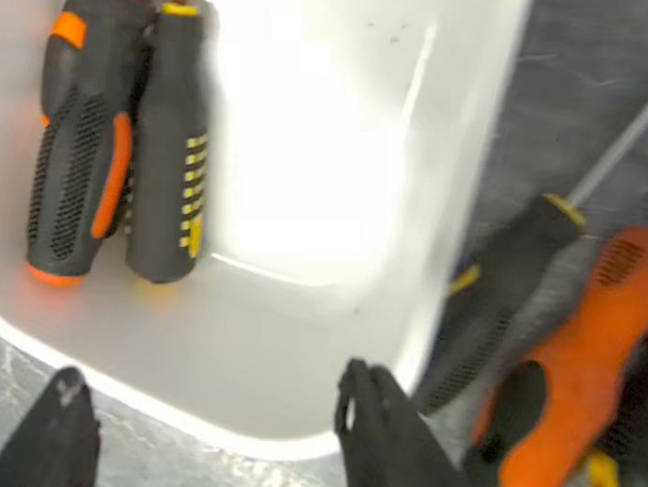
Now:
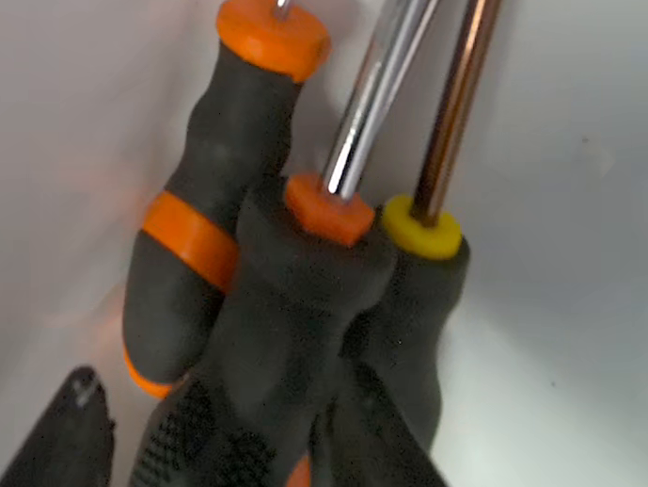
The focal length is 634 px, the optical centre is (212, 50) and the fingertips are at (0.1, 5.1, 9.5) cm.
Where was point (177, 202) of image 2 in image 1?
[68, 14]
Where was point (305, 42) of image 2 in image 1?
out of view
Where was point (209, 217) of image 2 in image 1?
[81, 16]
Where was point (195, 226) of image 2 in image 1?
[74, 23]
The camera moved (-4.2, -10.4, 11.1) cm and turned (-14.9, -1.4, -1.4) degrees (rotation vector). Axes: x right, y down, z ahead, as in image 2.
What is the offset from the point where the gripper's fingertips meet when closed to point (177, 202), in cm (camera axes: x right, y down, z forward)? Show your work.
Same point in image 1: (68, 14)
Lens distortion: small
With the camera's turn undone = (68, 14) rotated by (14.9, 1.4, 1.4) degrees = (80, -161)
Parallax in y = -161 - 202 = -363 px
Pixels from centre = -161 - 50 = -211 px
Depth = (focal length * move down - pixels from centre * move ahead) / parallax = (634 * (-10.4) - (-211) * 11.1) / (-363) = (-6593.6 - (-2342.1)) / (-363) = -4251.5 / (-363) = 11.7 cm
Right of the camera: about -0.6 cm
Down from the camera: about 2.6 cm
Offset = (right, down, depth) - fingertips = (-0.6, 2.6, 11.7) - (0.1, 5.1, 9.5) = (-0.7, -2.5, 2.2) cm
Between the fingers? no
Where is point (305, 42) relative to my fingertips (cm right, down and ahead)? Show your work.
Same point in image 1: out of view, so can't triangulate
Estimated depth: about 10.5 cm
Right of the camera = (x - centre x) * depth / focal length = (305 - 212) * 10.5 / 634 = 1.5 cm
Down from the camera = (y - centre y) * depth / focal length = (42 - 50) * 10.5 / 634 = -0.1 cm
Offset = (right, down, depth) - fingertips = (1.5, -0.1, 10.5) - (0.1, 5.1, 9.5) = (1.4, -5.2, 1.0) cm
Between the fingers? no
